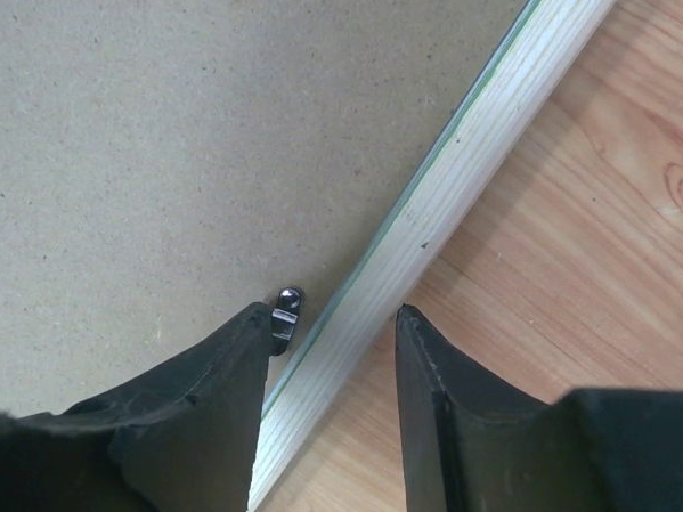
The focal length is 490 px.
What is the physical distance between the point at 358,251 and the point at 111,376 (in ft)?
0.31

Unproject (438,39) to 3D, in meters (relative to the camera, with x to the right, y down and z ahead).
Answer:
(0.026, -0.057, 0.129)

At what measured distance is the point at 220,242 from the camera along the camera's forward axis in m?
0.15

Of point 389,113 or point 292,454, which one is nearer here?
point 389,113

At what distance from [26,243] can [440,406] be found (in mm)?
142

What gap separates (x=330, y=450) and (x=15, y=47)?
0.528ft

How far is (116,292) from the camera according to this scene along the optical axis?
6.12 inches

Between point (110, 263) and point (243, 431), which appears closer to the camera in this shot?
point (243, 431)

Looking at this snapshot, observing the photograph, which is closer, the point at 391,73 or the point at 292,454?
the point at 391,73

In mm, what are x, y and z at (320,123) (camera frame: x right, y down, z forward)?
(-6, -37, 137)

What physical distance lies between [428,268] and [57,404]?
13.5cm

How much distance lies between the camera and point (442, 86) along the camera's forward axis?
0.13 meters

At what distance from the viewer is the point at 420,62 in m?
0.13

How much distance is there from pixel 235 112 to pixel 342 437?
11.5 cm

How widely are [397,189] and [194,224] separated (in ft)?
0.20

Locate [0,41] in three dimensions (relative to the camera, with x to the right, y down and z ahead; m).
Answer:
(-0.096, -0.060, 0.137)

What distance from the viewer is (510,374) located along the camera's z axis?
16.1cm

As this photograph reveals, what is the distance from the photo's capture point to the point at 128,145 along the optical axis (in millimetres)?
142

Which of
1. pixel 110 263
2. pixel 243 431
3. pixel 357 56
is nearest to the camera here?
pixel 243 431

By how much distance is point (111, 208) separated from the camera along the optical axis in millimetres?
148

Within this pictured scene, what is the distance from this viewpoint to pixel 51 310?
0.522 ft

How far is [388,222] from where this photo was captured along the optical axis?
0.459 ft

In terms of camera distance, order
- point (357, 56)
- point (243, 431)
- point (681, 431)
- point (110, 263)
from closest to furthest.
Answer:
point (681, 431), point (243, 431), point (357, 56), point (110, 263)
